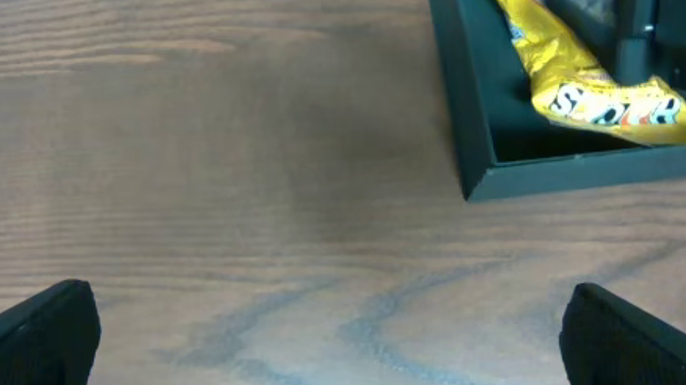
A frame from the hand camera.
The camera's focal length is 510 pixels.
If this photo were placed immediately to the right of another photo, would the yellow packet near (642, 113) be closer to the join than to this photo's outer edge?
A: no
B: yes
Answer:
A: no
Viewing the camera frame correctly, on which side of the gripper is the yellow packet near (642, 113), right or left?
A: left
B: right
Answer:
B: right
